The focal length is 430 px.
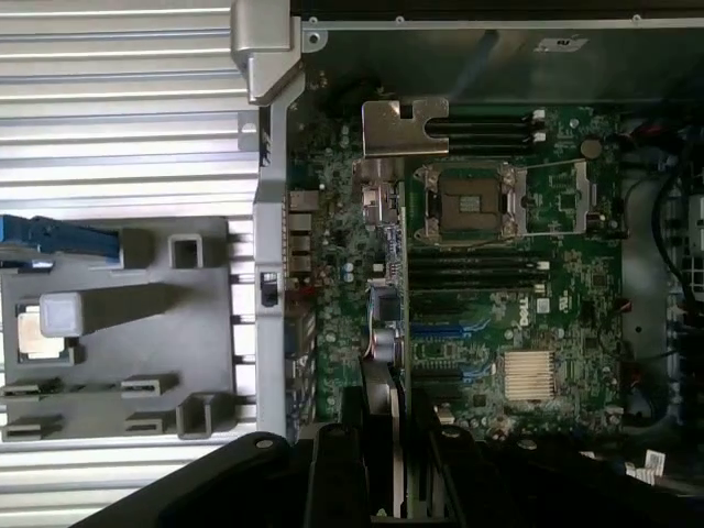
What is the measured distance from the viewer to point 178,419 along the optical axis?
37.4 centimetres

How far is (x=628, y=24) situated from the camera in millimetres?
249

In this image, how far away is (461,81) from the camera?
1.153 feet

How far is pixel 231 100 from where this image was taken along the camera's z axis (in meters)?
0.416

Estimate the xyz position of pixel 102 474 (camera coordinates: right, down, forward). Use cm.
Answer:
(-24.2, 20.0, 41.6)

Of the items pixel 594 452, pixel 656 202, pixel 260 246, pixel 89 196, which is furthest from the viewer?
pixel 89 196

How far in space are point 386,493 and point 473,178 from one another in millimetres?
324

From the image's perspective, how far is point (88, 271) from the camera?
0.412 meters

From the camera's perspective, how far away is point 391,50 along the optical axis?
0.283m

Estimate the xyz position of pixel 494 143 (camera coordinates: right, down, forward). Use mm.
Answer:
(130, -114, 393)

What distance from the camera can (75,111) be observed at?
41.8cm

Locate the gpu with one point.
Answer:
(386, 330)

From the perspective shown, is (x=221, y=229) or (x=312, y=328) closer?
(x=312, y=328)

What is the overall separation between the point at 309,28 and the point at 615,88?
0.270 metres

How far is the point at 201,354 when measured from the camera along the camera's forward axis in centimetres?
41.3

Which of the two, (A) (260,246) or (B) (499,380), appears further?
(B) (499,380)

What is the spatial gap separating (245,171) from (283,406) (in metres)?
0.251

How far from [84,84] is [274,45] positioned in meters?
0.282
